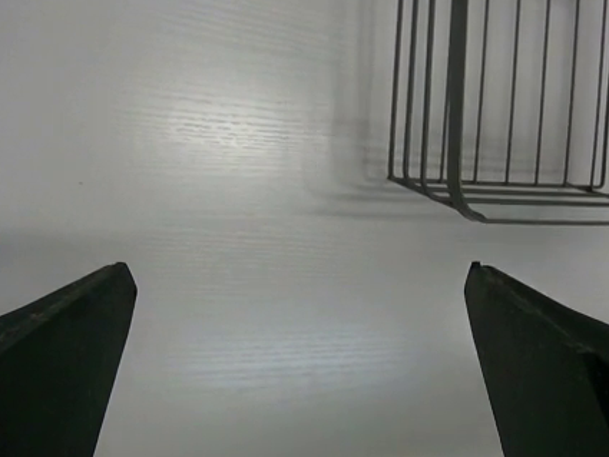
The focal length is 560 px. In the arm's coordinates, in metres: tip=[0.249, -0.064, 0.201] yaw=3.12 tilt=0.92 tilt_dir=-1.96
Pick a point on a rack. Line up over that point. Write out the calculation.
Rack: pixel (546, 90)
Going straight down, the gripper lands at: (164, 228)
Gap right in the picture ≈ 0.295 m
Gap up in the picture ≈ 0.097 m
Picture right, in the arm's axes = (cos(yaw), sin(yaw)) = (cos(3.12), sin(3.12)) = (-1.000, 0.022)
Picture up, in the arm's axes = (-sin(yaw), cos(yaw)) = (-0.022, -1.000)
Move = gap right × picture right + gap up × picture up = 0.295 × (-1.000, 0.022) + 0.097 × (-0.022, -1.000) = (-0.297, -0.091) m
Target = tip + move = (0.249, -0.064) + (-0.297, -0.091) = (-0.048, -0.155) m
Length of the move = √((-0.297)² + (-0.091)²) = 0.311 m
Already lined up (within 0.02 m)? 0.311 ≥ 0.02, so no
